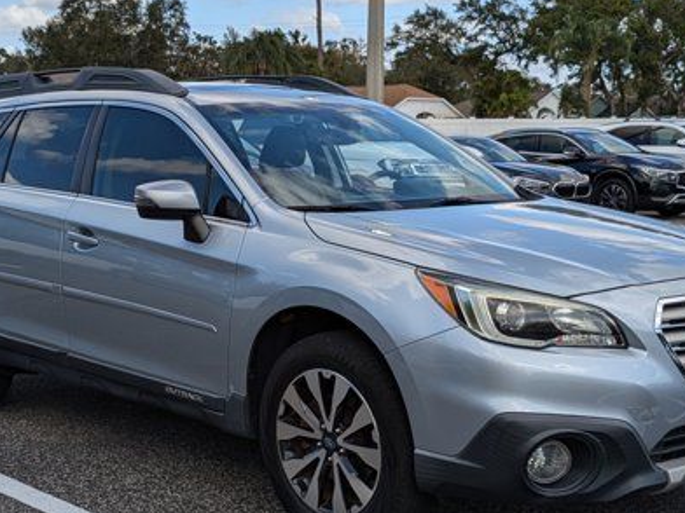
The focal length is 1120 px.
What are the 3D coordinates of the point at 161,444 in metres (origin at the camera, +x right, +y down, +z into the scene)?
(-0.89, 0.92, 5.49)

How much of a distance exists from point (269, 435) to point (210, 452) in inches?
45.2

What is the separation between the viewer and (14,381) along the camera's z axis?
266 inches

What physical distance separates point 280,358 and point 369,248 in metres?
0.55

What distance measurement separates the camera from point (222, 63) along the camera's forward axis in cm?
4909

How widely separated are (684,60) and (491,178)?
69851mm

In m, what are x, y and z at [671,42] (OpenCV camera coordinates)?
(20.47, -13.31, 70.46)

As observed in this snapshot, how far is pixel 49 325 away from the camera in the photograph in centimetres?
531

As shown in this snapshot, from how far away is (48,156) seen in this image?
5562 millimetres

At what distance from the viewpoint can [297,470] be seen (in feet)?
13.9

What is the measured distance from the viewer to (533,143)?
20.4 meters

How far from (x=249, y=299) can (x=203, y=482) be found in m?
1.06

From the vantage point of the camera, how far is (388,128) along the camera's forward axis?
543 centimetres

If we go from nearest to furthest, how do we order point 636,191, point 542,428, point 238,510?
point 542,428, point 238,510, point 636,191

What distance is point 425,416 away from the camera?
12.3ft

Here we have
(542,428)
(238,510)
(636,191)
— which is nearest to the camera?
(542,428)

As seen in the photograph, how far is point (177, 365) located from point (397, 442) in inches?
47.1

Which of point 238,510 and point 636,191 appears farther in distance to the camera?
point 636,191

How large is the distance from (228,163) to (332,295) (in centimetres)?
94

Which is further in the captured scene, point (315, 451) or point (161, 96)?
point (161, 96)

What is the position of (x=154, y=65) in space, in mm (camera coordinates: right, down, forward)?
(-11932, -12151, 71252)

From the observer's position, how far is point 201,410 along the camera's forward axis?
4.58 m

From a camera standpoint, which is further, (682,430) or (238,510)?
(238,510)
